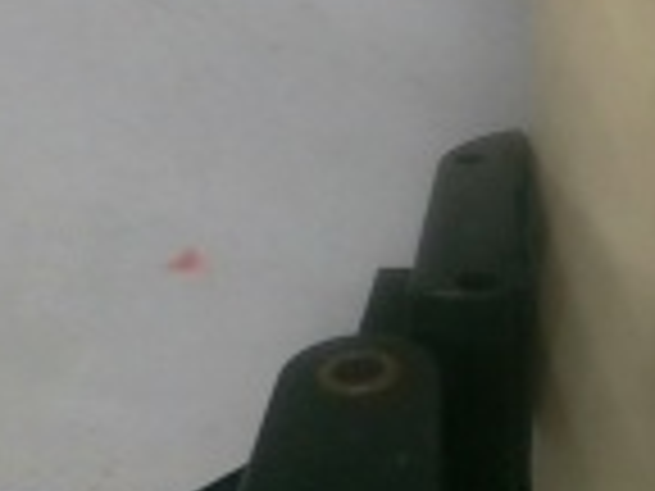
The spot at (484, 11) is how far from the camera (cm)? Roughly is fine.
13 cm, roughly.
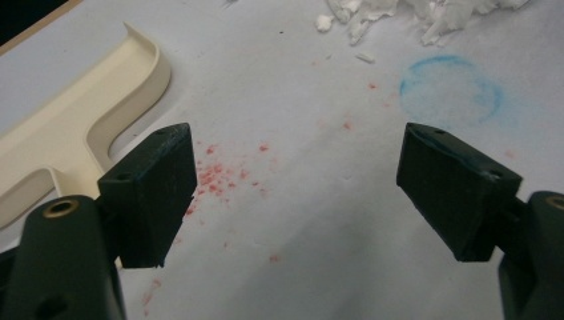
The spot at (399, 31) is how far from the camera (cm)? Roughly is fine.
17 cm, roughly.
